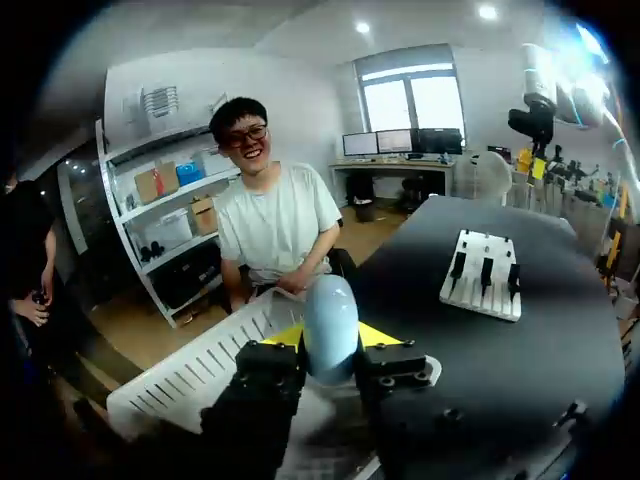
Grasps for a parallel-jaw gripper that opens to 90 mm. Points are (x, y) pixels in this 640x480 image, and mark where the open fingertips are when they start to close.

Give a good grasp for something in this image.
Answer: [[474, 278], [494, 282]]

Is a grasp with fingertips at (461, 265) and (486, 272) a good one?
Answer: No

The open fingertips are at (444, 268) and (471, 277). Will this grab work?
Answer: Yes

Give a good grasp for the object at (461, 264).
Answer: [[447, 272], [467, 277]]

